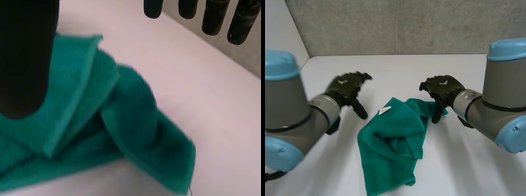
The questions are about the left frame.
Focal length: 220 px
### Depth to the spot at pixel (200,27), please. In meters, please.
I'd estimate 0.673 meters.

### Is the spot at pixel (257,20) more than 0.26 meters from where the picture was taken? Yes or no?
yes

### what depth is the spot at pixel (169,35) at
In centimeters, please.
Depth: 61.2 centimeters.

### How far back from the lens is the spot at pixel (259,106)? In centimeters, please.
Looks like 48.7 centimeters.

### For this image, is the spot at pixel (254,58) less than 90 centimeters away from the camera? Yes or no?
yes

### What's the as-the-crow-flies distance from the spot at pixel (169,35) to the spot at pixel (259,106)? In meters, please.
About 0.302 meters, straight-line.

